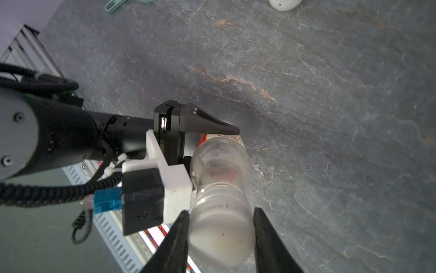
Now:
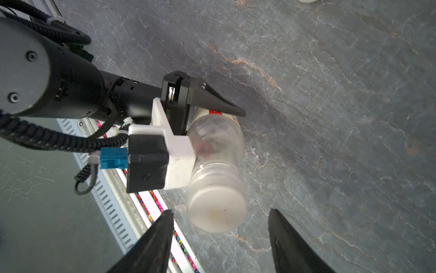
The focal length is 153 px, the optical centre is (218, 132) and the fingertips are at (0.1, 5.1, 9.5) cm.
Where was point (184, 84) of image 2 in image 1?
[175, 112]
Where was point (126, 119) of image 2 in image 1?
[121, 156]
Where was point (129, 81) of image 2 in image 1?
[122, 118]
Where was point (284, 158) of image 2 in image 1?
[290, 170]
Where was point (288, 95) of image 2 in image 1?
[283, 105]
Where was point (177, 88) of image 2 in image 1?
[169, 117]
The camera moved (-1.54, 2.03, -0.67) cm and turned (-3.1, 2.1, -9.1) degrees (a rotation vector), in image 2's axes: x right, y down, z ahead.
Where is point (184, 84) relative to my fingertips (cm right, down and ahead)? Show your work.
Same point in image 1: (175, 112)
Lens distortion: small, but non-square pixels can throw off triangulation
Depth by eye ≈ 15.6 cm
Right of the camera ≈ -3.5 cm
Down from the camera ≈ -4.6 cm
Offset = (right, down, depth) − fingertips = (-3.5, -4.6, 15.6) − (0.1, 5.1, 9.5) = (-3.6, -9.7, 6.1) cm
Would closing now pinch that exact spot? no
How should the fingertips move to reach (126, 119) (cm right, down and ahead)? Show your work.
Same point in image 1: (121, 156)
Lens distortion: small, but non-square pixels can throw off triangulation
Depth by eye ≈ 16.5 cm
Right of the camera = (x − centre x) × depth ÷ focal length = (126 − 218) × 16.5 ÷ 153 = -9.9 cm
Down from the camera = (y − centre y) × depth ÷ focal length = (119 − 132) × 16.5 ÷ 153 = -1.4 cm
Offset = (right, down, depth) − fingertips = (-9.9, -1.4, 16.5) − (0.1, 5.1, 9.5) = (-10.0, -6.5, 7.0) cm
Would closing now pinch that exact spot? no
